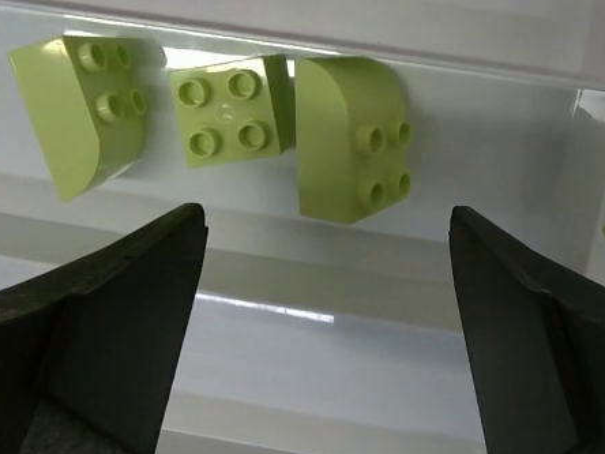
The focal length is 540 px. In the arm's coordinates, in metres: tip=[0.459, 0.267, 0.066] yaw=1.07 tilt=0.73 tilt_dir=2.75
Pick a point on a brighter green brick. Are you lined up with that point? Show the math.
Brighter green brick: pixel (353, 124)
Going straight down, the gripper lands at: (330, 207)
Offset right in the picture ≈ 0.007 m
Offset up in the picture ≈ 0.025 m
Picture right, in the arm's axes = (cos(yaw), sin(yaw)) = (cos(1.07), sin(1.07)) = (0.480, 0.877)
Picture up, in the arm's axes = (-sin(yaw), cos(yaw)) = (-0.877, 0.480)
Move = offset right * picture right + offset up * picture up = 0.007 * (0.480, 0.877) + 0.025 * (-0.877, 0.480) = (-0.019, 0.018) m
New position = tip + move = (0.459, 0.267) + (-0.019, 0.018) = (0.440, 0.285) m
Distance to move = sqrt((-0.019)^2 + 0.018^2) = 0.026 m
Lined up (within 0.02 m)? 0.026 >= 0.02, so no
